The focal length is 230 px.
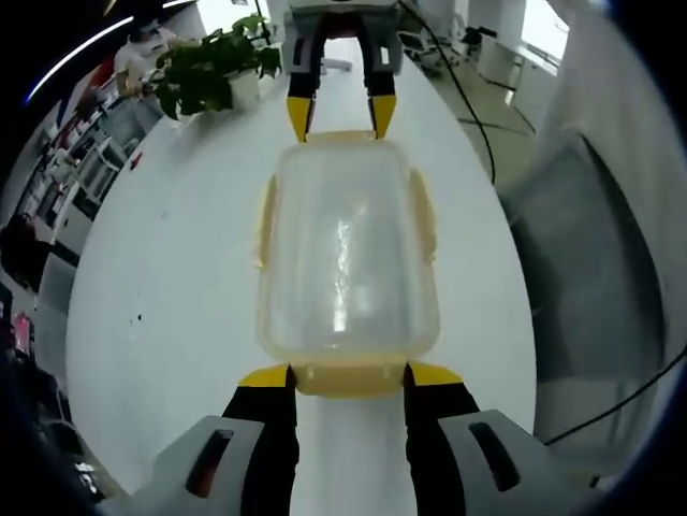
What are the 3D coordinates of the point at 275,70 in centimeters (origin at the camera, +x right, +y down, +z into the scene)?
(-21.1, -53.9, 45.7)

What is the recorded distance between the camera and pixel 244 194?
0.333m

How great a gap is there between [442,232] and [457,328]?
0.122 meters

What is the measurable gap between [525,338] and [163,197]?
69.2 centimetres

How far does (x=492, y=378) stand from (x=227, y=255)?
373 millimetres

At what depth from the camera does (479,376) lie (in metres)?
0.198

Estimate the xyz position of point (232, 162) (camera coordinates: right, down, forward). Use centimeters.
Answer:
(-22.9, -18.9, 37.5)

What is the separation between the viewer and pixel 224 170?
368mm

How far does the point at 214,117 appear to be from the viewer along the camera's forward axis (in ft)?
1.632

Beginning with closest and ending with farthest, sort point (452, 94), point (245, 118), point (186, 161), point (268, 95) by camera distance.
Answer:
1. point (186, 161)
2. point (245, 118)
3. point (268, 95)
4. point (452, 94)

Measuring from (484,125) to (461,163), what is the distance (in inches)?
85.36

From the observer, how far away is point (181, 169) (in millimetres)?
401

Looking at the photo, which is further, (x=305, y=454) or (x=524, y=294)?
(x=524, y=294)

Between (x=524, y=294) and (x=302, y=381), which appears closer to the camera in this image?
(x=302, y=381)

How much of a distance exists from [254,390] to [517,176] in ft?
1.271

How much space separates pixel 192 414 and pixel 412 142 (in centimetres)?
54.4

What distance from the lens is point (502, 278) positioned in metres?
0.242

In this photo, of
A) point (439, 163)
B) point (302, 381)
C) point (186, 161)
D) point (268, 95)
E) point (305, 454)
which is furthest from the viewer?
point (268, 95)

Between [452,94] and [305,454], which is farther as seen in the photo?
[452,94]

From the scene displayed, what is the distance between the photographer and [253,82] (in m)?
0.407

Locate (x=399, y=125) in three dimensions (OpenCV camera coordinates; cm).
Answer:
(9.8, -26.0, 37.9)

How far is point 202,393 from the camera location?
8.17 inches

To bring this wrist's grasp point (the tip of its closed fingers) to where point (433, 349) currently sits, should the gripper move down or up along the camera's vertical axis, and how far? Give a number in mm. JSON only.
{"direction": "down", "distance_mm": 45}

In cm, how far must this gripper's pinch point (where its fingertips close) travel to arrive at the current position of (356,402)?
12.4

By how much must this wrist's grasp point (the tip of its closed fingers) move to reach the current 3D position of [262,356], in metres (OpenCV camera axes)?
(-0.095, 0.058, 0.104)

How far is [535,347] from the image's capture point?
0.201 metres

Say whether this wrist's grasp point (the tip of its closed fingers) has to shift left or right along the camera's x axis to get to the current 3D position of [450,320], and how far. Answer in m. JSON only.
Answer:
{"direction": "right", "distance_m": 0.114}
